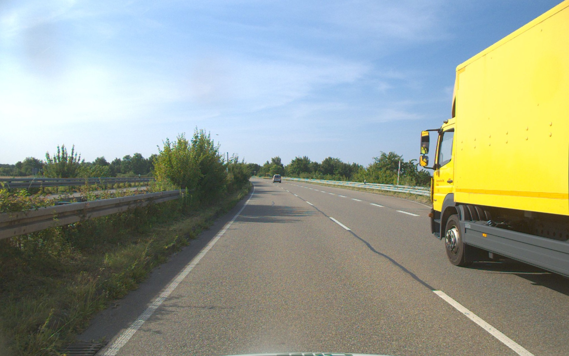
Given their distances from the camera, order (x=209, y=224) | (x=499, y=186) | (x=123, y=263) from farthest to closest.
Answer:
(x=209, y=224) > (x=123, y=263) > (x=499, y=186)

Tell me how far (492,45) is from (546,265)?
9.90ft

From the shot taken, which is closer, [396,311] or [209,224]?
[396,311]

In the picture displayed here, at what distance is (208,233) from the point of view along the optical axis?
512 inches

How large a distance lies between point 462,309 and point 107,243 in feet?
20.4

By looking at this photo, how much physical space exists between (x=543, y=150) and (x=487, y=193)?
143 centimetres

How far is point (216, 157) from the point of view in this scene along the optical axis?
21.4m

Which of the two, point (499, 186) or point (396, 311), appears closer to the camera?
point (396, 311)

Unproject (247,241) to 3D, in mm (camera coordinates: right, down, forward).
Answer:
(-991, 1495, 11391)

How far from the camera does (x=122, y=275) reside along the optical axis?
6.21 m

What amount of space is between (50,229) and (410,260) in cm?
603

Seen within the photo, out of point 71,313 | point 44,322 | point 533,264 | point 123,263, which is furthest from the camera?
point 123,263

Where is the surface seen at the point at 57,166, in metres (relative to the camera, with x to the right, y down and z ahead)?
(-20.88, -0.73, 43.13)

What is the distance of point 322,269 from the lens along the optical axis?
25.8 feet

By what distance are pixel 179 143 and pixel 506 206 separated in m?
13.9

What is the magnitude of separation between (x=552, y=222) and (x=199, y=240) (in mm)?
7667

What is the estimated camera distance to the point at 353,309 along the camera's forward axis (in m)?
5.59

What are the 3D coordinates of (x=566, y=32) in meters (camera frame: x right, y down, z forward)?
(3.02, -1.48, 5.21)

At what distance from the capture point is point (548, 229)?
6.30 m

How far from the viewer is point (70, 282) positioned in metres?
5.98

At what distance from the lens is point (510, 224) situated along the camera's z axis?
7.07 metres

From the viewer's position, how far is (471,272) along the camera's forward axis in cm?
759

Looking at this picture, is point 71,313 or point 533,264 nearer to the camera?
point 71,313
